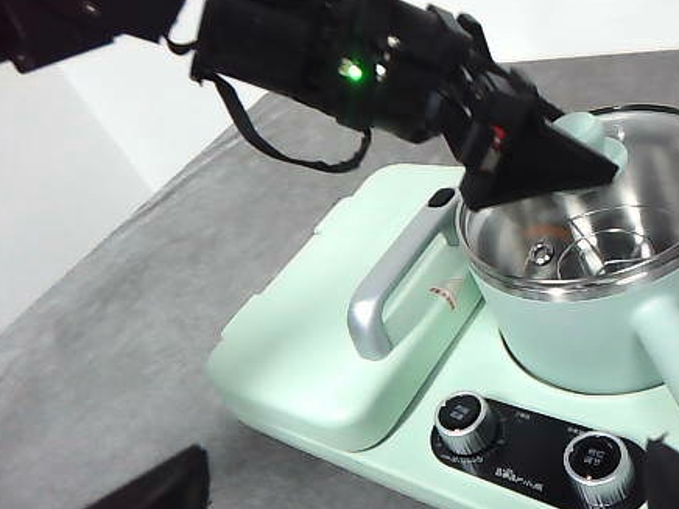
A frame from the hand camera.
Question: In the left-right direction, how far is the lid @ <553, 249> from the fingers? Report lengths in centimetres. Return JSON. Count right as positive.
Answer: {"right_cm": 7.6}

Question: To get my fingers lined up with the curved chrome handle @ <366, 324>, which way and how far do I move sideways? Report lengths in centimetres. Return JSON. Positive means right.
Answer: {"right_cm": -3.7}

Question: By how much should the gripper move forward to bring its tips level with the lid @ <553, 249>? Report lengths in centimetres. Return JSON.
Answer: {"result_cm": 29.6}

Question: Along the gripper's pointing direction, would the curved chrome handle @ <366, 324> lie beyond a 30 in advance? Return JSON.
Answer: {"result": false}

